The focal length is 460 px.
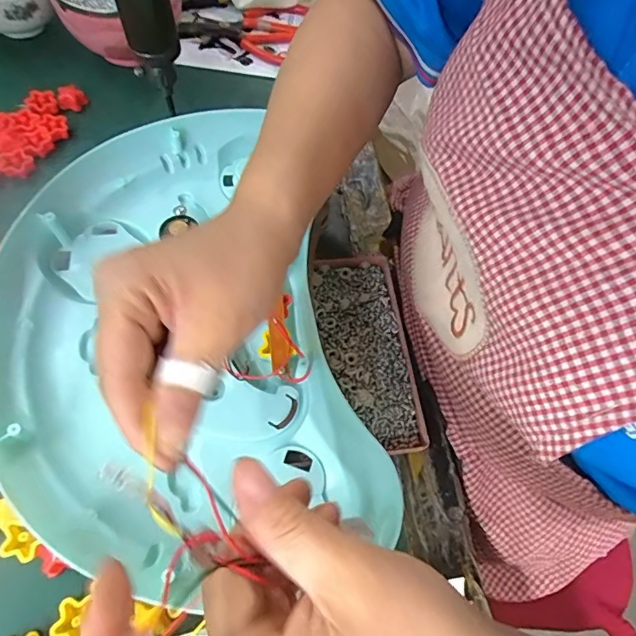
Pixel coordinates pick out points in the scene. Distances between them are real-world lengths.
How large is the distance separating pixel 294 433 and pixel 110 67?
431mm

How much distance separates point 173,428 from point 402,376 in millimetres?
208

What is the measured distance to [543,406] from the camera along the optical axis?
0.640ft

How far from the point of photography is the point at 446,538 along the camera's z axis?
0.312 m

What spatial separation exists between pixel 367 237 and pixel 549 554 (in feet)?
0.957

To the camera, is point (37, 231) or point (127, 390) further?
point (37, 231)

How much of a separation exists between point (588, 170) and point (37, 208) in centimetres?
32.0

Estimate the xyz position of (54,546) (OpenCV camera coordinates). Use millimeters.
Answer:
(-125, 109, 222)

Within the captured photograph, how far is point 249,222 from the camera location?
0.659ft

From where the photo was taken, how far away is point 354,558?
0.480 feet

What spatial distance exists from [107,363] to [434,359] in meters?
0.216

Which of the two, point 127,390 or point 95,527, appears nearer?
point 127,390

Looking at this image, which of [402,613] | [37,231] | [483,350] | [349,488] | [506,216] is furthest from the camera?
[37,231]

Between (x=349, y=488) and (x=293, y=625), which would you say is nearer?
(x=293, y=625)

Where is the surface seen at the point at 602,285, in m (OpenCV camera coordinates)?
(0.105, -0.012, 0.167)

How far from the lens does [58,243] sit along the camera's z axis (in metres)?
0.322

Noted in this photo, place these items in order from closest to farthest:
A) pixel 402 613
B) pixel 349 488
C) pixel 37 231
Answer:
pixel 402 613 < pixel 349 488 < pixel 37 231

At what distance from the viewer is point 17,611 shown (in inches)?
12.86

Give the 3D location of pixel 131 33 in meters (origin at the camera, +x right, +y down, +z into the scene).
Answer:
(-0.151, -0.231, 0.369)

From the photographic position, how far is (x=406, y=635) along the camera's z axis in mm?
137

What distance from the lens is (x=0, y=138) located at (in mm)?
401

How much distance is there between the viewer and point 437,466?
0.329m

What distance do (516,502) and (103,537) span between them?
27.3 cm
